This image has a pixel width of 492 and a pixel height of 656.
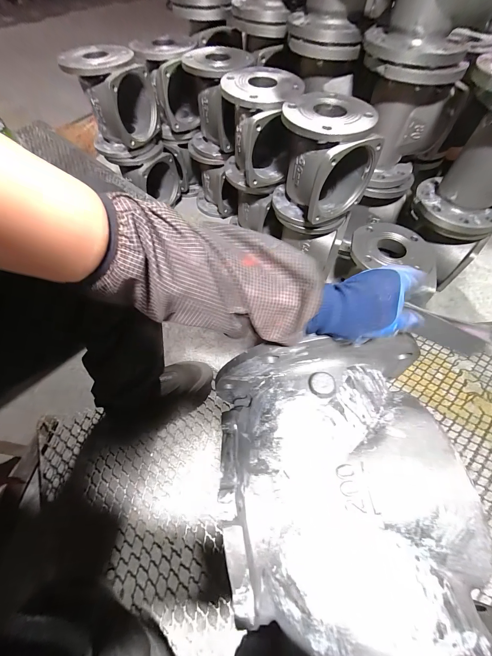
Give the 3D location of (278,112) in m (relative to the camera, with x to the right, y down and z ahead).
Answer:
(0.065, -0.426, 0.524)

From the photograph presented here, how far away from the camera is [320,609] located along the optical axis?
24.8cm

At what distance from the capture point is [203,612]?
0.438 m

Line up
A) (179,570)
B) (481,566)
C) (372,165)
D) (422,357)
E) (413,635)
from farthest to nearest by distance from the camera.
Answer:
(422,357) > (372,165) > (179,570) > (481,566) > (413,635)

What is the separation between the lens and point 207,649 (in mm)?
419

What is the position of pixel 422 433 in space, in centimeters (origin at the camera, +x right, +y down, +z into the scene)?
(20.0, 12.0, 29.9)

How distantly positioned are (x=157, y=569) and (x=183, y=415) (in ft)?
0.862

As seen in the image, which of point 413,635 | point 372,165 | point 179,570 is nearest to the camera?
point 413,635

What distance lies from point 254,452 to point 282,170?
0.660 meters

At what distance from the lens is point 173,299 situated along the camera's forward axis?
252 mm

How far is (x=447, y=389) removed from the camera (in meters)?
0.630

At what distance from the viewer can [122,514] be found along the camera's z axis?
50.5 centimetres

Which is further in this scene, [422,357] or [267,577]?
[422,357]

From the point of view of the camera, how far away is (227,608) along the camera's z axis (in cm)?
44.2

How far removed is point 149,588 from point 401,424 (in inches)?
19.81

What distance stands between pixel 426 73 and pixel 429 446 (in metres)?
0.619

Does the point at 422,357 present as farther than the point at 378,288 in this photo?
Yes

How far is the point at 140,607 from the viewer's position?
0.441m

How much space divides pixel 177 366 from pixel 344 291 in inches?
17.23

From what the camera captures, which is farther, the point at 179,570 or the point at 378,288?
the point at 179,570

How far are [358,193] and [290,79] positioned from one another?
0.287 m

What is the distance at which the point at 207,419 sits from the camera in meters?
0.594

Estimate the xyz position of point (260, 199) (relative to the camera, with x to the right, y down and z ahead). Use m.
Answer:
(0.039, -0.354, 0.728)
